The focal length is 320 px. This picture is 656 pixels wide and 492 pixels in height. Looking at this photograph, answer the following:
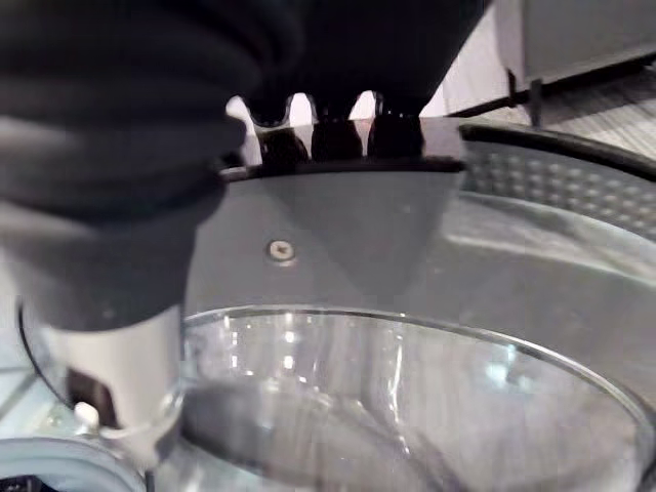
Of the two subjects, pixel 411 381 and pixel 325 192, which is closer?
pixel 325 192

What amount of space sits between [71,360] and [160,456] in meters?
0.08

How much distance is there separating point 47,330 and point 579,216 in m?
0.17

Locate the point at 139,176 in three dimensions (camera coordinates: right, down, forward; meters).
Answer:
(-0.035, -0.017, 0.062)

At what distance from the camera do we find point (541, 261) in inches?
4.83

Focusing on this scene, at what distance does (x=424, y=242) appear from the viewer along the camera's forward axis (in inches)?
4.93

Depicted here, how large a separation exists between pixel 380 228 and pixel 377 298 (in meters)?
0.03

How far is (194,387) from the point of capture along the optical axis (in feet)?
0.65

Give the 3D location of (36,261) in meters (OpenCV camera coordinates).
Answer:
(-0.058, -0.001, 0.066)

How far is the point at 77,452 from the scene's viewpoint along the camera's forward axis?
0.495 ft

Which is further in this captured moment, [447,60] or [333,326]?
[333,326]

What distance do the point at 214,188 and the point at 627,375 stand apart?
155 millimetres

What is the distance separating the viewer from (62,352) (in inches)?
3.30

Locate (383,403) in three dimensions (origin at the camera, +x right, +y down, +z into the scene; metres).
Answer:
(0.038, 0.084, 0.194)

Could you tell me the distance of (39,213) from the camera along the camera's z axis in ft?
0.20

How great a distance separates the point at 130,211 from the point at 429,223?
0.10 m

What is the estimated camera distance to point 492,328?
0.422 ft

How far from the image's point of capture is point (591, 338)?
118 mm

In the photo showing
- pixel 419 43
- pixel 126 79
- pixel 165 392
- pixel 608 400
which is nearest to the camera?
pixel 126 79

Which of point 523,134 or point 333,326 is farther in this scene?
point 333,326

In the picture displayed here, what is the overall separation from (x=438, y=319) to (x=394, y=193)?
0.06 metres

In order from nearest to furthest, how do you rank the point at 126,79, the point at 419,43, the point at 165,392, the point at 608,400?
the point at 126,79 < the point at 419,43 < the point at 165,392 < the point at 608,400

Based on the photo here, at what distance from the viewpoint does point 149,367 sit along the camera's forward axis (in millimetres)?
92
